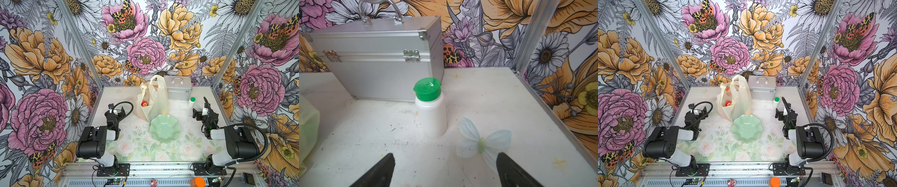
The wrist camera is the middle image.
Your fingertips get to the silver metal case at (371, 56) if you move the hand 14.8 cm left, 6.4 cm up and 16.9 cm forward.
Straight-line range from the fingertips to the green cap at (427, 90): 8.8 cm.
